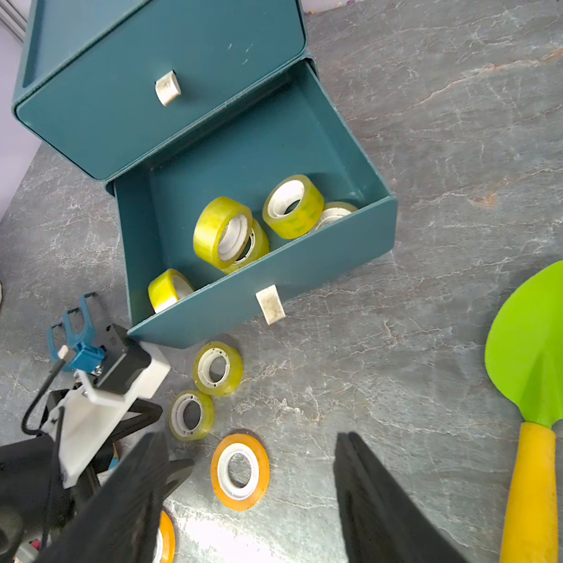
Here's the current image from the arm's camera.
Along the tool's pointing axis, how far past the tip is the green trowel at (x=553, y=350) (inches)?
Answer:
It's 4.6 inches.
sideways move needed to align with the green trowel at (x=553, y=350) (inches)?
Answer:
Probably 8.5 inches to the right.
